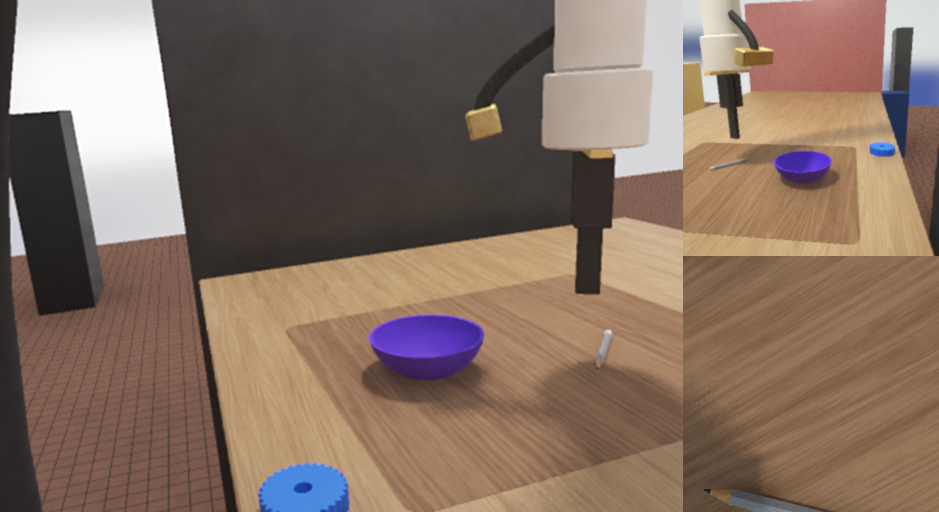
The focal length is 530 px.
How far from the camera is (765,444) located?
0.686ft

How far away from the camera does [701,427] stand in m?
0.208

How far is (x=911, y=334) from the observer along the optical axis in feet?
0.650

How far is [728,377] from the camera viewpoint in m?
0.204
